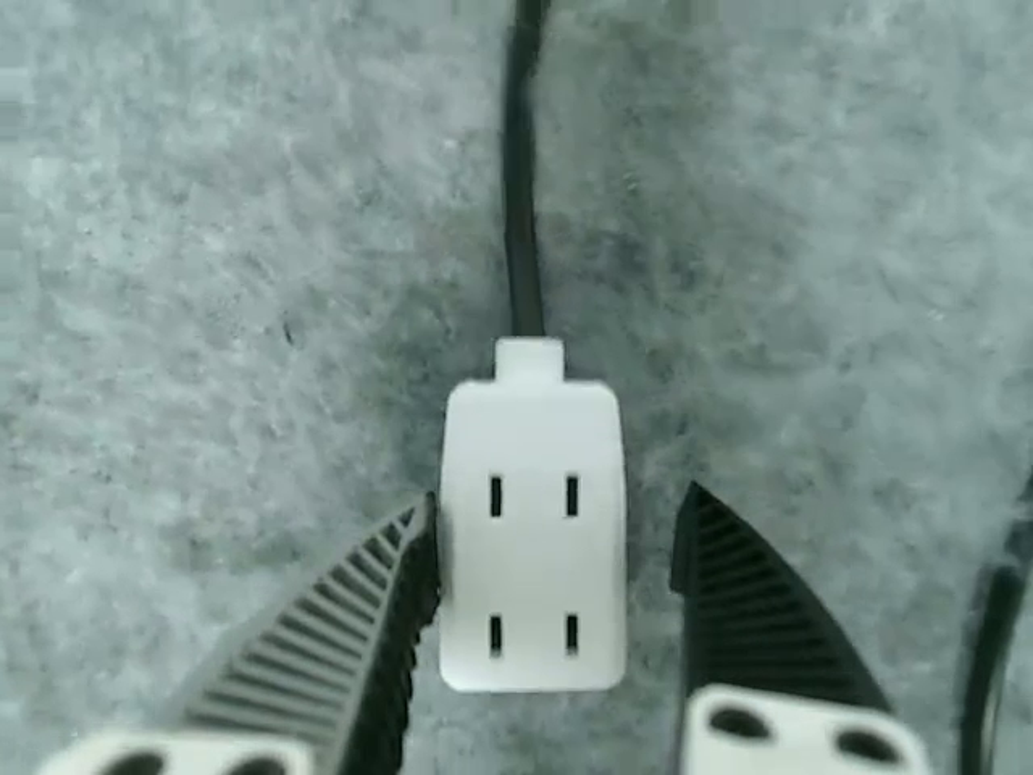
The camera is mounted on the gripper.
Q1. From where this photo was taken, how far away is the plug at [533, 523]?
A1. 11.4 cm

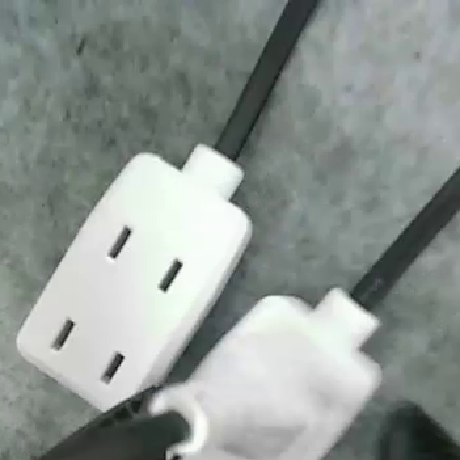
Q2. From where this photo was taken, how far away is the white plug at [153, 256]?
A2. 11.4 cm

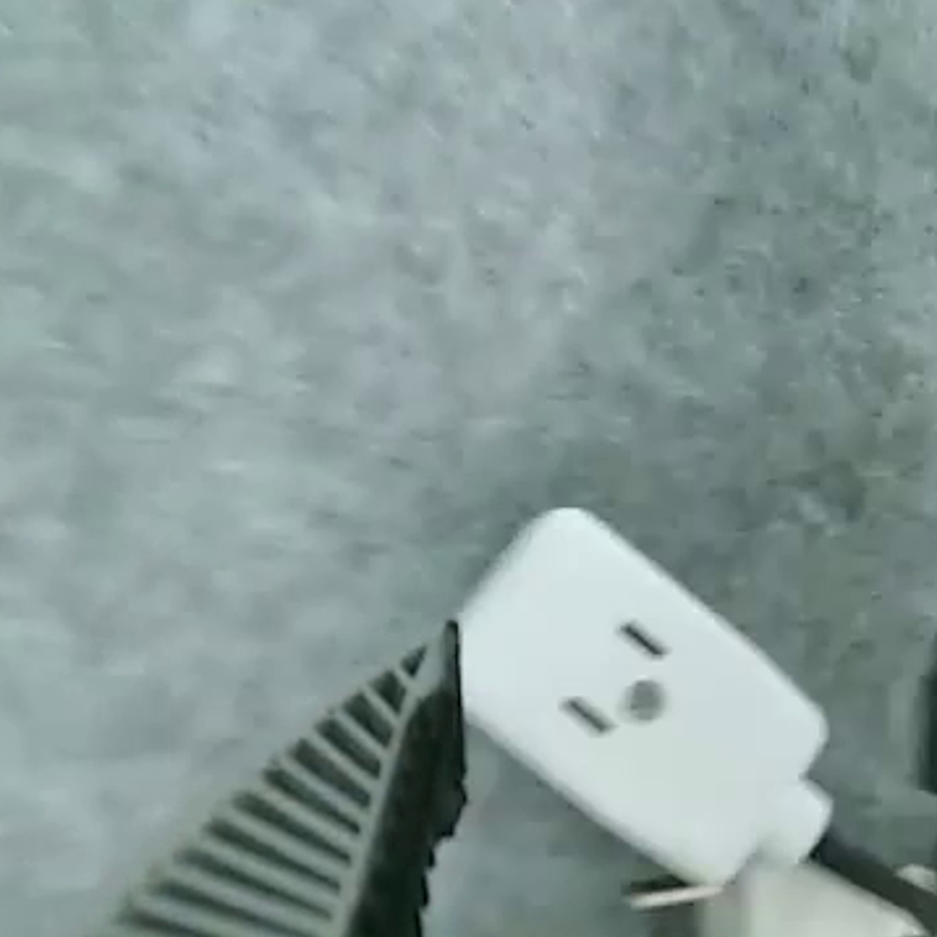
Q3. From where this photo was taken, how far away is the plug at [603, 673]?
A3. 14.7 cm

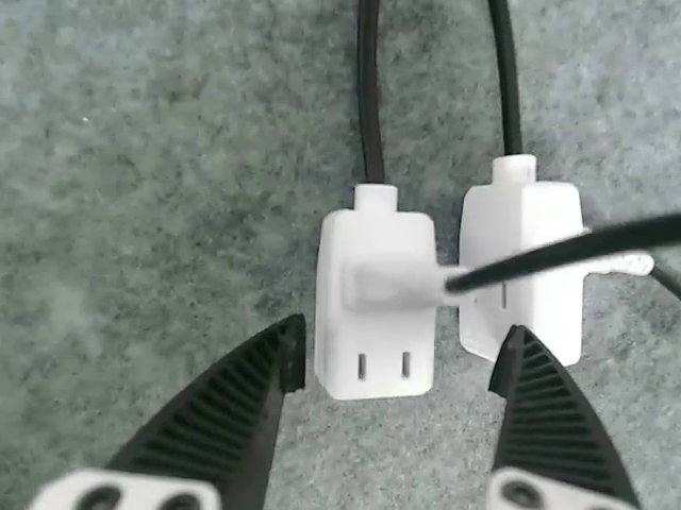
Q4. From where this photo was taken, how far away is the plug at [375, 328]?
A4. 12.8 cm

